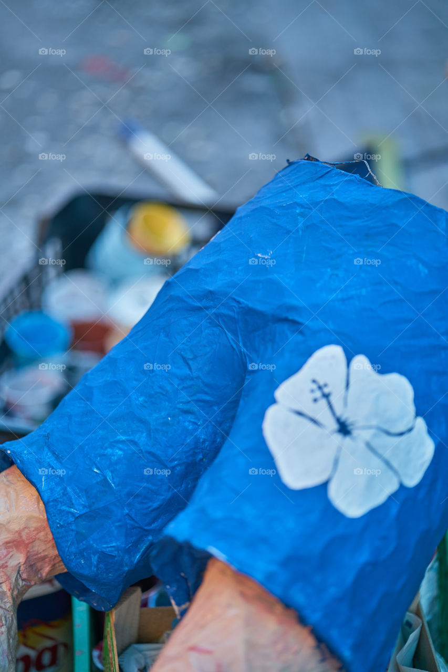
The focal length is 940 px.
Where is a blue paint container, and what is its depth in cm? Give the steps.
Pixel: (36, 337)
Edges: (4, 338), (71, 335)
Size in the image = √((71 − 4)² + (338 − 335)²) = 67 px
True size ≈ 9.0 cm
Depth = focal length × true size ÷ size in the image = 940 × 9.0 ÷ 67 = 126.3 cm
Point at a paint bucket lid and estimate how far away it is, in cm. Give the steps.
Pixel: (76, 296)
Edges: (42, 300), (106, 292)
Size in the image = √((106 − 42)² + (300 − 292)²) = 64 px
True size ≈ 9.5 cm
Depth = focal length × true size ÷ size in the image = 940 × 9.5 ÷ 64 = 139.5 cm
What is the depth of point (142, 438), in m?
0.84
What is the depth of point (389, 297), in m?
0.81
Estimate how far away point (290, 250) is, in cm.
83.8
